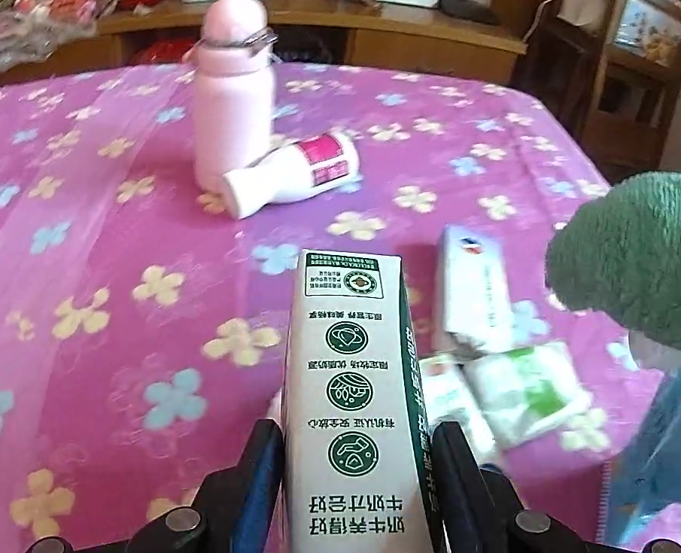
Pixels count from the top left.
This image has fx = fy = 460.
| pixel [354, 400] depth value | 11.4 cm |
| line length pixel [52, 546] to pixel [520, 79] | 184.2 cm |
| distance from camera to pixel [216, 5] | 29.4 cm |
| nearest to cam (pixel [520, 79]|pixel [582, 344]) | Pixel [582, 344] |
